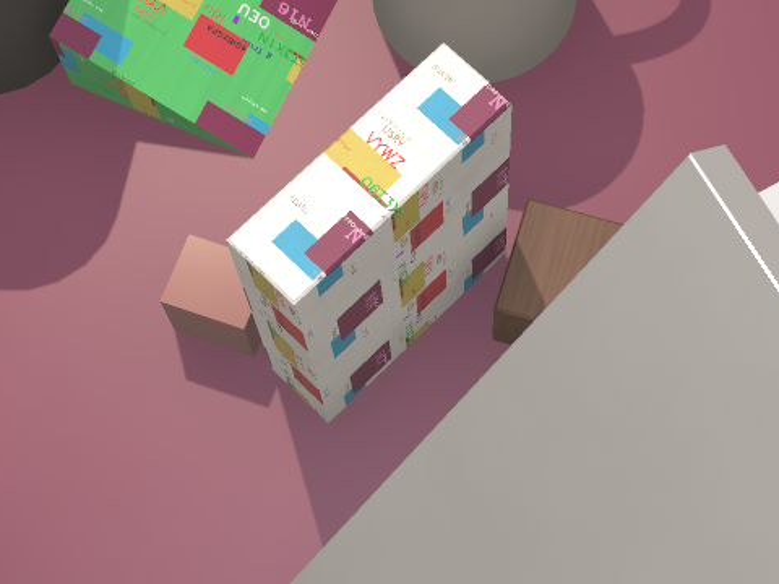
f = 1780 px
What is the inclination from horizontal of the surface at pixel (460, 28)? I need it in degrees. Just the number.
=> 90
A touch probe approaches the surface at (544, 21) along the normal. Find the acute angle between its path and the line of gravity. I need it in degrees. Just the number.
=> 90
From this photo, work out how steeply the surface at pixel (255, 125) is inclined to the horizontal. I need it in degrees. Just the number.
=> 27
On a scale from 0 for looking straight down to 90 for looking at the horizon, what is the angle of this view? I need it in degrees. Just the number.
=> 20
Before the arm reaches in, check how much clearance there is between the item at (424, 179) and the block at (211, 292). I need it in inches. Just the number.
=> 0.3
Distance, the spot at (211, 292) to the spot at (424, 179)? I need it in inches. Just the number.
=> 4.3
